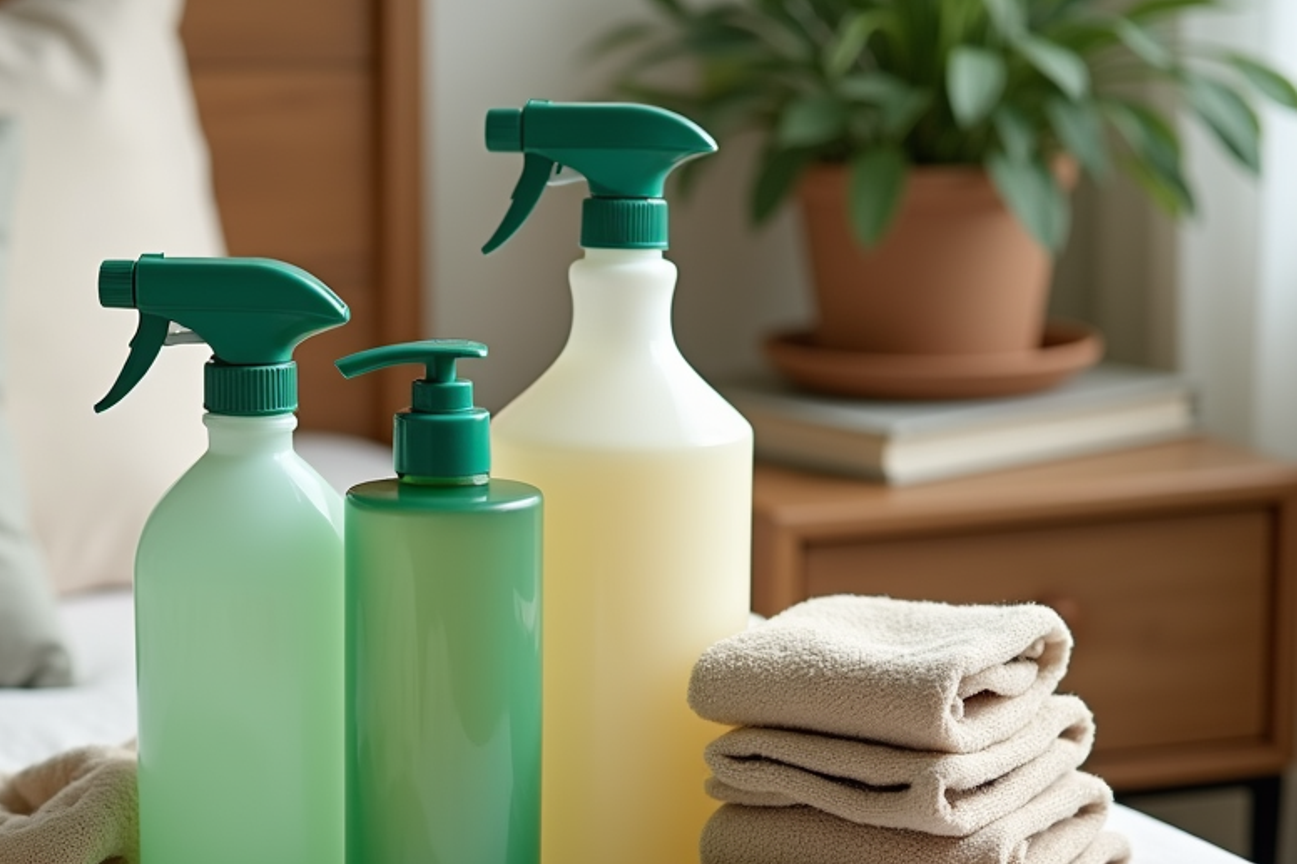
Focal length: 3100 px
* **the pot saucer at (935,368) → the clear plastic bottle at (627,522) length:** 76 cm
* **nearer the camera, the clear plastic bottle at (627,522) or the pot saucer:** the clear plastic bottle
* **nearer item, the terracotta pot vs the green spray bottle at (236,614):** the green spray bottle
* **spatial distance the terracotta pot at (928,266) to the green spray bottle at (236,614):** 86 cm
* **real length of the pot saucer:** 19 cm
